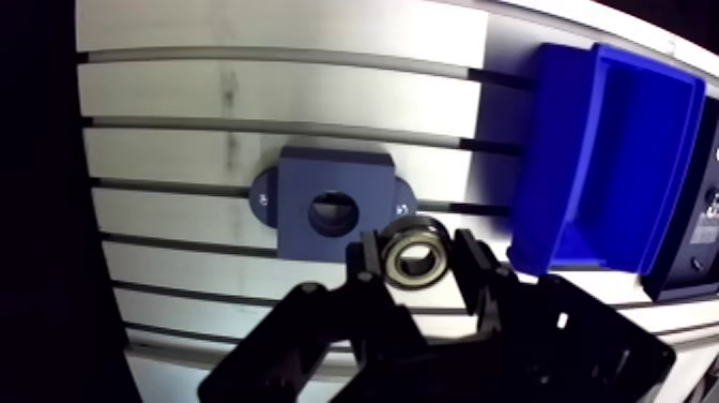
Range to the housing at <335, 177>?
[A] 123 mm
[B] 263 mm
B
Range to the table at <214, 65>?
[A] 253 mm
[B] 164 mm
A
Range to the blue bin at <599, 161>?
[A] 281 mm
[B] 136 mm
A
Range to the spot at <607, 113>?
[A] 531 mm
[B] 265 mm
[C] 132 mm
B
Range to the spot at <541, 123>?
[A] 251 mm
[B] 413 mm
A
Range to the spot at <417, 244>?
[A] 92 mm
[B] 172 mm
B
